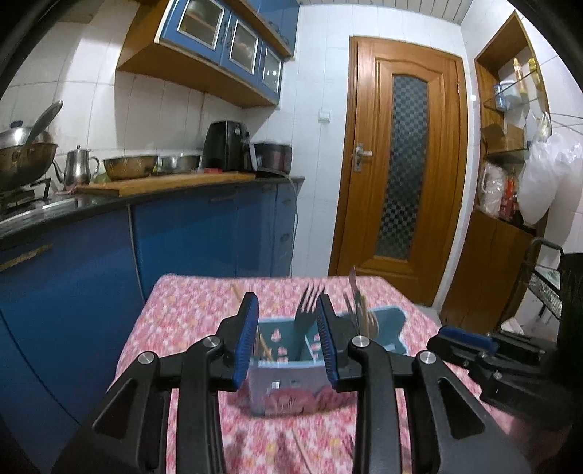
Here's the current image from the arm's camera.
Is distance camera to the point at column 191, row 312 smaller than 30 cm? no
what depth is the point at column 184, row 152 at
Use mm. 1101 mm
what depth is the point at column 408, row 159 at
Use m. 1.233 m
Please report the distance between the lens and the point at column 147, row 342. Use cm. 26.4 cm
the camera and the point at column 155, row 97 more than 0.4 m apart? yes
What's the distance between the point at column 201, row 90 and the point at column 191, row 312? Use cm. 127.9 cm
